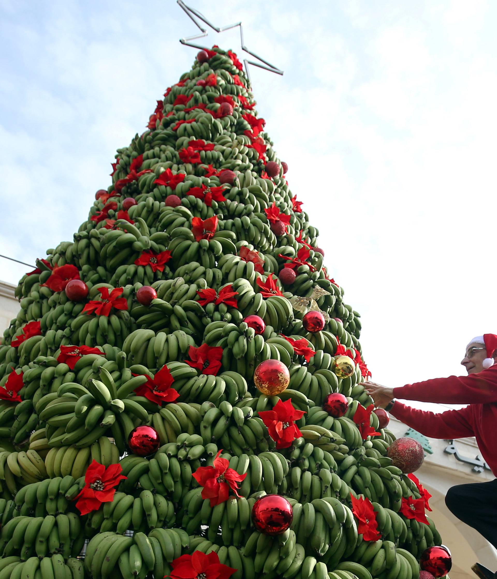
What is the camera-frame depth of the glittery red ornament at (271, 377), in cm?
255.5
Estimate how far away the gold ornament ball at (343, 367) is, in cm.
297.5
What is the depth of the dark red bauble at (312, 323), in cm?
310.4
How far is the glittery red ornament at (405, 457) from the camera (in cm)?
278.9
